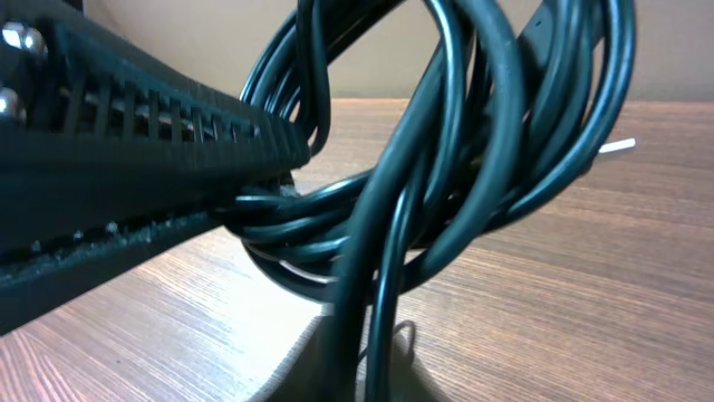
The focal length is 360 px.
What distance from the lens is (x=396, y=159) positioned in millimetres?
80

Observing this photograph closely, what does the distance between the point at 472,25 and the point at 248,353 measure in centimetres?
32.2

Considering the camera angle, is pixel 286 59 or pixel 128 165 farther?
pixel 286 59

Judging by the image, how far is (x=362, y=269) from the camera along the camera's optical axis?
0.265 ft

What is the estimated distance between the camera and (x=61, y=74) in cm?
7.1

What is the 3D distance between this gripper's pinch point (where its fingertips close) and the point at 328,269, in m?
0.018

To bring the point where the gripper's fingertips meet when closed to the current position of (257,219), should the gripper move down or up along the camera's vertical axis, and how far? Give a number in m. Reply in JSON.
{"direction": "up", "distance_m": 0.030}

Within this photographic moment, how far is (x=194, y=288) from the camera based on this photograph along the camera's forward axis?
15.72 inches

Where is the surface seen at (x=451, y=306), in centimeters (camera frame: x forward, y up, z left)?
(29.4, -8.6, -8.0)

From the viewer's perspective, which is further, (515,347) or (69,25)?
(515,347)

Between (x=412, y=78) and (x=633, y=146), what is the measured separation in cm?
28.3

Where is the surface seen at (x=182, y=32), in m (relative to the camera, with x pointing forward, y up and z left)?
(0.657, 0.306, 0.313)

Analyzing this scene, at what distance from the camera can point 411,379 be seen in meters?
0.062

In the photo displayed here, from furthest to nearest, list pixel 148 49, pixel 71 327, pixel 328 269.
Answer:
pixel 148 49 > pixel 71 327 > pixel 328 269

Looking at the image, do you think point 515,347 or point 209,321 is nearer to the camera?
point 515,347

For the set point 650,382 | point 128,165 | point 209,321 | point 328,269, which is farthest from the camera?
point 209,321

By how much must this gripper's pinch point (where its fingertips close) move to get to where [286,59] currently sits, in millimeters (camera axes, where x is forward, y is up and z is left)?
(22, 80, 22)

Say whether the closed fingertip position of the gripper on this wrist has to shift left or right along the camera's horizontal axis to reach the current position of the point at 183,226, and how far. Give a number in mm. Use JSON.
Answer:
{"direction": "left", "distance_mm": 40}

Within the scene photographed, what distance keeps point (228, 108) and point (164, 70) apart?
0.67 inches

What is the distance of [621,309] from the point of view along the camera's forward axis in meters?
0.253

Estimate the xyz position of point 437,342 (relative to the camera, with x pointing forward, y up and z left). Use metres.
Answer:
(0.278, -0.109, -0.065)

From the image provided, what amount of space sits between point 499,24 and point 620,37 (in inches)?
1.05

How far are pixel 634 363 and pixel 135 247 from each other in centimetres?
28.9

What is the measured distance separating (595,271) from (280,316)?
268mm

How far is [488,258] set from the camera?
31.3 centimetres

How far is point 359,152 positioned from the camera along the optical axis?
47.6 centimetres

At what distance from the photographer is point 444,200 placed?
83mm
